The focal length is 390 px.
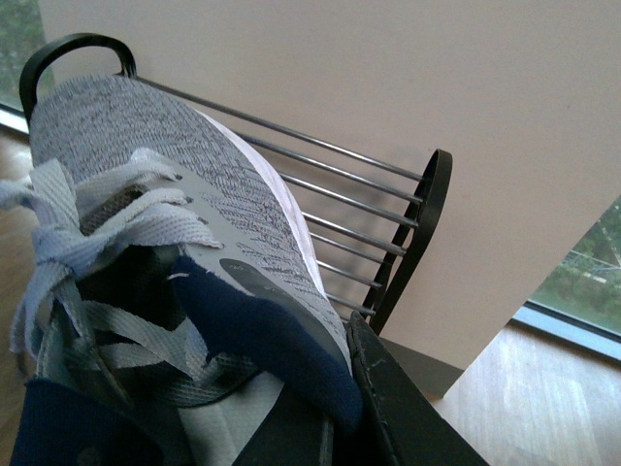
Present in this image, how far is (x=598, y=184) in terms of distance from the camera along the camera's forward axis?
1.354 ft

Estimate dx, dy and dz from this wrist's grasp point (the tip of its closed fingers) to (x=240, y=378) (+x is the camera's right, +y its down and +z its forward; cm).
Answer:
(-2.4, 1.0, -1.0)

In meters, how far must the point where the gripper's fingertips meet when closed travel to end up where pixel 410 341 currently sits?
0.57

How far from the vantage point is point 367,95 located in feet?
1.37

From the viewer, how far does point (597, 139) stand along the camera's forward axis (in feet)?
1.28

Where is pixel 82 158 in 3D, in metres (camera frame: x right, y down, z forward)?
(-0.080, -0.028, 0.135)

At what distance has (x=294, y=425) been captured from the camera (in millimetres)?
62

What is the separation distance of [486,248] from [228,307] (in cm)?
47.3

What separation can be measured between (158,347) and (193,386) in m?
0.01

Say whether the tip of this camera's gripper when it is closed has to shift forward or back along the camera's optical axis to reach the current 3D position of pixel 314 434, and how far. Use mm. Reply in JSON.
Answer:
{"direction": "back", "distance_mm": 40}

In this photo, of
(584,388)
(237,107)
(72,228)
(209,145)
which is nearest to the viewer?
(72,228)

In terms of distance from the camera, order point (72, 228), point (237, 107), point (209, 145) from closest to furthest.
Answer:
1. point (72, 228)
2. point (209, 145)
3. point (237, 107)

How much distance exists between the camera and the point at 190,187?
0.402 feet

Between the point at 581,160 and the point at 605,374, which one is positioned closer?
the point at 581,160

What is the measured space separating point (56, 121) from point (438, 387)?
683 mm

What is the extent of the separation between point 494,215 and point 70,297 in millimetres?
459

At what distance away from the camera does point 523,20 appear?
1.155ft

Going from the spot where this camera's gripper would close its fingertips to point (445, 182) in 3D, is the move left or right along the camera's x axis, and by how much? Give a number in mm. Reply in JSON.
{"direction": "right", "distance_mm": 121}

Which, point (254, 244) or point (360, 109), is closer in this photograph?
point (254, 244)

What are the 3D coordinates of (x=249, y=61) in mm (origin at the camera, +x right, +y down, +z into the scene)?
(-68, -197, 431)

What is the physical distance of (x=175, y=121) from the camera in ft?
0.50

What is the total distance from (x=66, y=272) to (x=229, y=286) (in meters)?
0.04

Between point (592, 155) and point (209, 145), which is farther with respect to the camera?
point (592, 155)

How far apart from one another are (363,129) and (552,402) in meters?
0.77

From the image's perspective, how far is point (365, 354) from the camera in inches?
3.08

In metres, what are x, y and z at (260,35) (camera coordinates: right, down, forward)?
(-0.054, -0.218, 0.414)

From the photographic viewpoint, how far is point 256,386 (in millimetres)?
86
